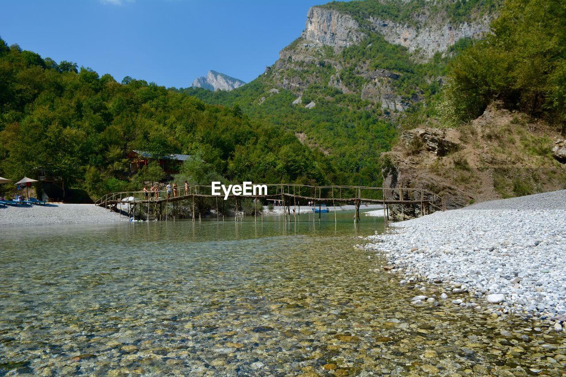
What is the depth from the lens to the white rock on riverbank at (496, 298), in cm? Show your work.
Edge pixels: (486, 298), (504, 298)
Physical span parallel to the image plane ≈ 33.6 cm
Span in the image = 504 − 486 = 18 px
Focal length ≈ 330 px
Depth = focal length × physical span ÷ span in the image = 330 × 33.6 ÷ 18 = 616.0 cm
